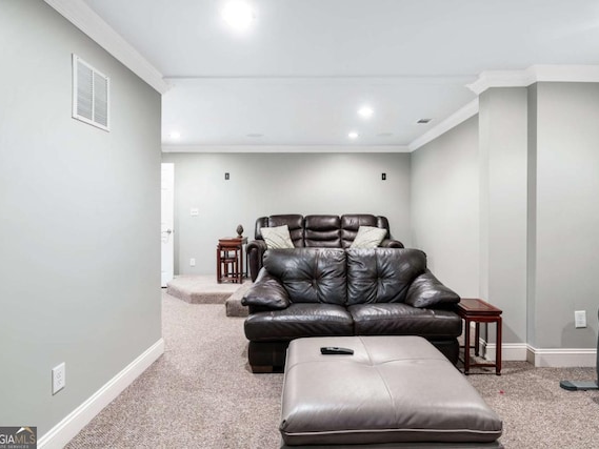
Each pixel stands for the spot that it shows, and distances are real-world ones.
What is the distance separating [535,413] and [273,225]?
435cm

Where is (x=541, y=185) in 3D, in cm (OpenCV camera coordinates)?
(200, -32, 272)

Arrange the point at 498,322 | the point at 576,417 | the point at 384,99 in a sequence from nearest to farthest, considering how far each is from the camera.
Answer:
the point at 576,417, the point at 498,322, the point at 384,99

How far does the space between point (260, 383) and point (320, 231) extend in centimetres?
354

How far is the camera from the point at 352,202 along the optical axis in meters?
6.18

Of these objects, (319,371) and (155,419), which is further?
(155,419)

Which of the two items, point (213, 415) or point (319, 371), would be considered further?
point (213, 415)

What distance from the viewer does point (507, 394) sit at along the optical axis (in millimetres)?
2285

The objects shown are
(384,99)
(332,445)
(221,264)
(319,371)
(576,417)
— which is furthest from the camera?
(221,264)

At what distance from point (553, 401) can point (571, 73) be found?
251 centimetres

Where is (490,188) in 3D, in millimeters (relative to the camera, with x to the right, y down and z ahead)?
(1634, -307, 2836)

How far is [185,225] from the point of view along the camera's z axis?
6091mm

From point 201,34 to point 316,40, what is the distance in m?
0.77

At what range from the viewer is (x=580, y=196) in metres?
2.71

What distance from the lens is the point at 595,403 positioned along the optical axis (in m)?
2.16

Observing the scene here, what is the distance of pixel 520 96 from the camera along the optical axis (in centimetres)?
283

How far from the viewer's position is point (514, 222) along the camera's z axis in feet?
9.29

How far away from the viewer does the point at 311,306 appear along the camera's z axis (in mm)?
2819

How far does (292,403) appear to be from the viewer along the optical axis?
4.74 feet

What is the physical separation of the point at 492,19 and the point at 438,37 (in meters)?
0.33

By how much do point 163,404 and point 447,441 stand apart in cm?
174

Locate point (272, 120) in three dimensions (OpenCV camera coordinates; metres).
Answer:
(-0.35, -1.35, 4.36)

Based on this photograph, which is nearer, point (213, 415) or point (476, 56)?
point (213, 415)
